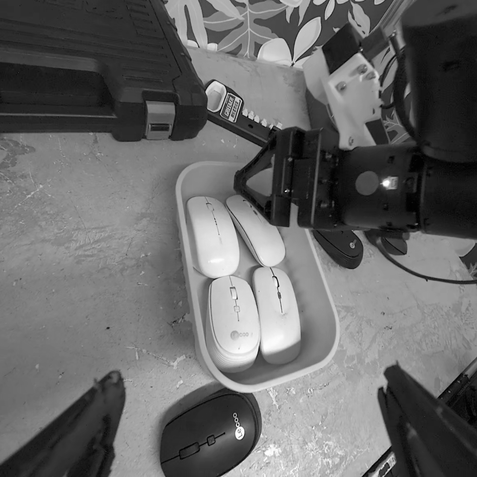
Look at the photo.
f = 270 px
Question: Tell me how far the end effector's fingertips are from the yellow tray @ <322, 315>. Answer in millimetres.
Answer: 228 mm

